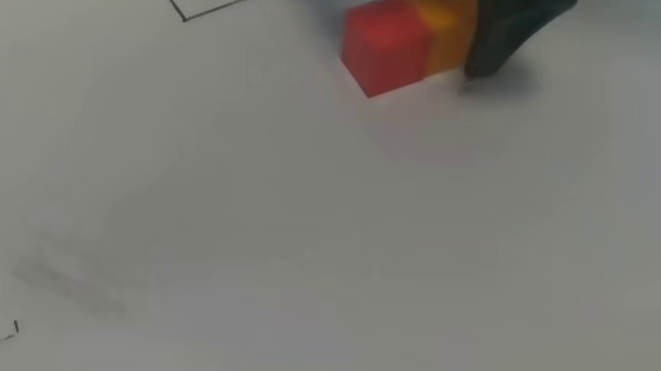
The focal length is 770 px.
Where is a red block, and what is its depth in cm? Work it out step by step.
Pixel: (388, 38)
Endpoints: (373, 3), (399, 85)
Apparent size = sqrt((399 - 373)**2 + (85 - 3)**2) = 86 px
Real size ~ 5.2 cm
Distance = focal length * real size / apparent size = 770 * 5.2 / 86 = 46.6 cm
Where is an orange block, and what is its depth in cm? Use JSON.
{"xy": [445, 4], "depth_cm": 45.9}
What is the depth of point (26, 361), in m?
0.380
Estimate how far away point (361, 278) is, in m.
0.396
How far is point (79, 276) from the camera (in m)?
0.407
